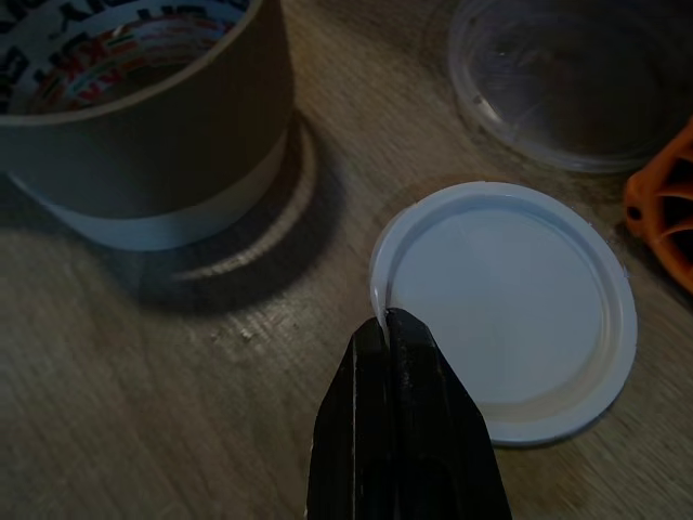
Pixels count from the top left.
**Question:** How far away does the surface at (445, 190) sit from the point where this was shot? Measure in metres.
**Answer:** 0.132 metres.

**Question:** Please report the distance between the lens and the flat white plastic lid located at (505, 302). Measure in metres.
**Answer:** 0.122 metres.

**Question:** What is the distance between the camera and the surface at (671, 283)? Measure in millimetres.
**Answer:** 128 millimetres.

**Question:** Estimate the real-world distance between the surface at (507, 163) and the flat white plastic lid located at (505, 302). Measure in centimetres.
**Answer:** 5.1 centimetres.

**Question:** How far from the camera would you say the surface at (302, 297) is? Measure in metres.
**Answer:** 0.127 metres.

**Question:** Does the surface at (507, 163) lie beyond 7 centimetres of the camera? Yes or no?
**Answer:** Yes.

